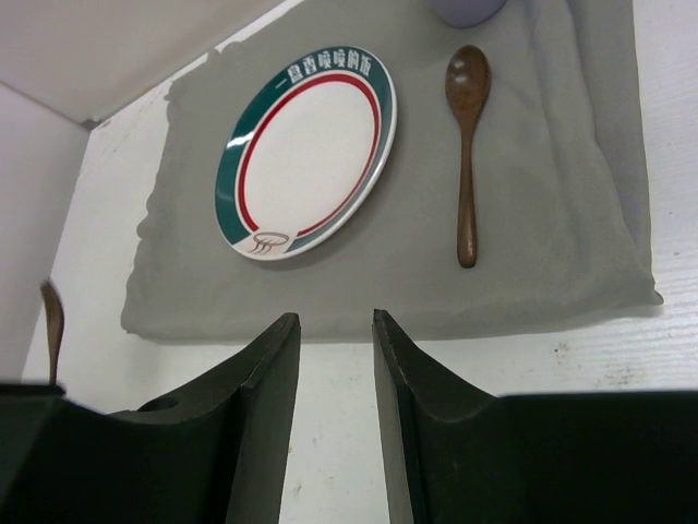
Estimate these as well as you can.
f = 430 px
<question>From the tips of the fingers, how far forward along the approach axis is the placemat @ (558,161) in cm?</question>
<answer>11.6</answer>
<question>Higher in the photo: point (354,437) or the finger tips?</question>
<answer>the finger tips</answer>
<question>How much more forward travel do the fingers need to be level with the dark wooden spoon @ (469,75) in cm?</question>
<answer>20.5</answer>
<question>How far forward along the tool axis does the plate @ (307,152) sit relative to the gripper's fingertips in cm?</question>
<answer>23.9</answer>
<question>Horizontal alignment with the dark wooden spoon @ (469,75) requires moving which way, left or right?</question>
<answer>right</answer>
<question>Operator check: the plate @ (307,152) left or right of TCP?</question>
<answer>left</answer>
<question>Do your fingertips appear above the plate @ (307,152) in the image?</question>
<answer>no</answer>
